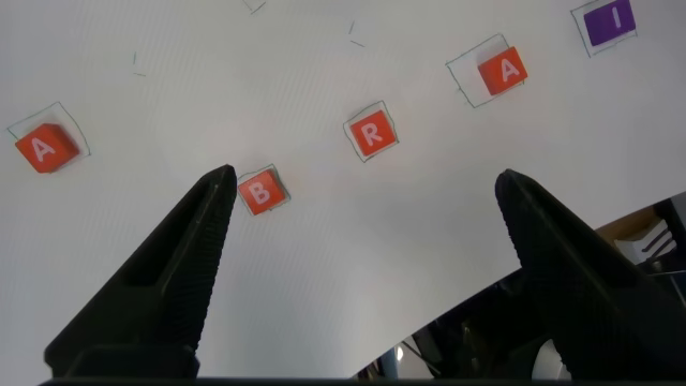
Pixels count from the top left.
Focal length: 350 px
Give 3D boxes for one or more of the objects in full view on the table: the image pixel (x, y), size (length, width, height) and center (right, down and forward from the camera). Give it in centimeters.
1. red letter block: [47, 147]; [3.3, 3.2, 1.5]; [-24.2, -3.6, 27.9] cm
2. red letter block: [501, 73]; [3.2, 2.9, 1.5]; [13.7, -10.5, 30.2] cm

